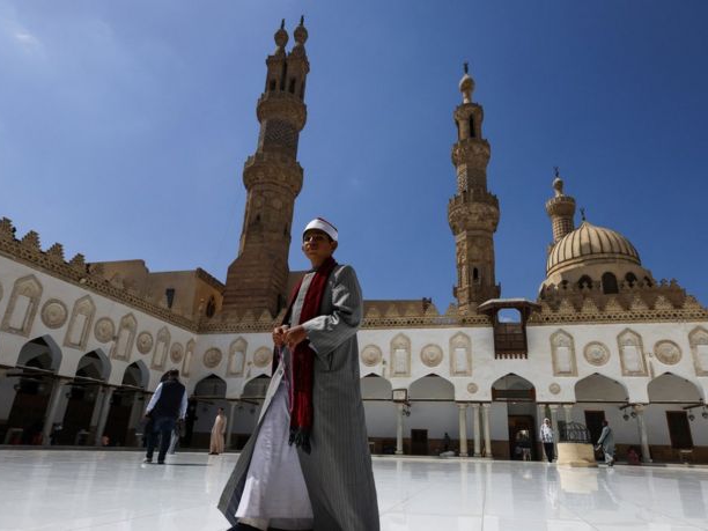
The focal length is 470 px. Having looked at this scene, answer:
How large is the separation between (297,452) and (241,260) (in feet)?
70.6

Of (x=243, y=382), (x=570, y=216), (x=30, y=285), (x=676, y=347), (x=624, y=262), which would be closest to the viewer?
(x=30, y=285)

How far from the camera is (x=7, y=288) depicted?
1246 cm

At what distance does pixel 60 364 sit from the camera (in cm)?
1393

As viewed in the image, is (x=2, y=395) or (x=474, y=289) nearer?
(x=2, y=395)

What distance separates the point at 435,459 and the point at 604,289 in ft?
48.9

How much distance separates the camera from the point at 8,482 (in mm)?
4073

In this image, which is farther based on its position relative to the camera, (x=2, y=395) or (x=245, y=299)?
(x=245, y=299)

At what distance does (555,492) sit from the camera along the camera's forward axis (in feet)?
17.1

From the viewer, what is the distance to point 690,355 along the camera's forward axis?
15.7 m

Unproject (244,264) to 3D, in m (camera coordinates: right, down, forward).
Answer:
(-5.27, -0.05, 22.73)

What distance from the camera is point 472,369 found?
1745cm

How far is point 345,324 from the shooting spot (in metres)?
2.14

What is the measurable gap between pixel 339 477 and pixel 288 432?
0.96 ft

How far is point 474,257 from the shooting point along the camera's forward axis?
22.6 metres

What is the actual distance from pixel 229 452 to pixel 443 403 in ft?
28.3

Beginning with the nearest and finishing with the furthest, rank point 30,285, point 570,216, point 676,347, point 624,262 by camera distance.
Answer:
point 30,285 → point 676,347 → point 624,262 → point 570,216

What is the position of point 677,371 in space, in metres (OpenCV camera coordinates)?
(10.85, 3.57, 15.73)

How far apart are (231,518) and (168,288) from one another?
23132 millimetres

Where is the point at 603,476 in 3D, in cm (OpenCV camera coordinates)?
(445, 376, 838)

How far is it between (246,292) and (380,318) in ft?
22.8

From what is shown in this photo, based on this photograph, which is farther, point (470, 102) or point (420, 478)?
point (470, 102)

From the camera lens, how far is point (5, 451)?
29.2ft
